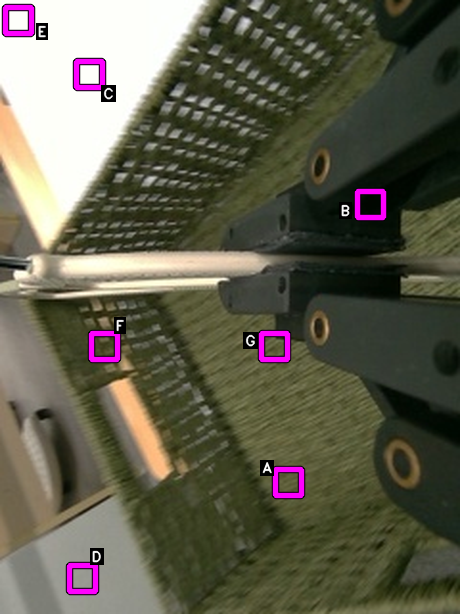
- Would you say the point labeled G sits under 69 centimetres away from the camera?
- yep
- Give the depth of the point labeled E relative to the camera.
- 48.0 centimetres
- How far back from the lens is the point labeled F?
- 32.8 centimetres
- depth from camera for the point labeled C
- 41.7 centimetres
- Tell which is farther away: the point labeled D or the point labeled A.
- the point labeled D
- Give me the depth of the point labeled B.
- 7.8 centimetres
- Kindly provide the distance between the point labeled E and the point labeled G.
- 48.2 centimetres
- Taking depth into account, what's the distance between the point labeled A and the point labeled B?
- 29.4 centimetres
